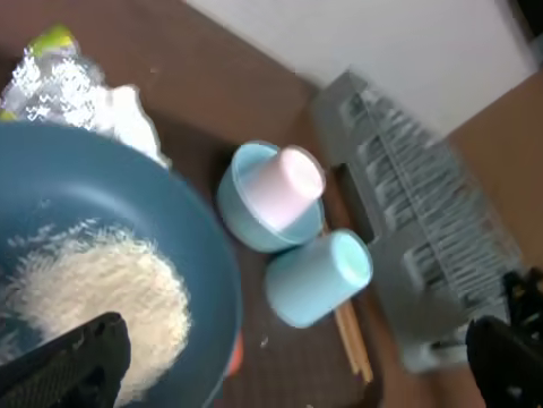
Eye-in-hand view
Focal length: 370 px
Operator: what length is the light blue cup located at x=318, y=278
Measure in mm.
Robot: 108
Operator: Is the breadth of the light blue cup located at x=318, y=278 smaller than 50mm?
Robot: No.
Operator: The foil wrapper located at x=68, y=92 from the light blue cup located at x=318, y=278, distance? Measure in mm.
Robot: 246
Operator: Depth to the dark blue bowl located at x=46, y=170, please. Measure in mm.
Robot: 245
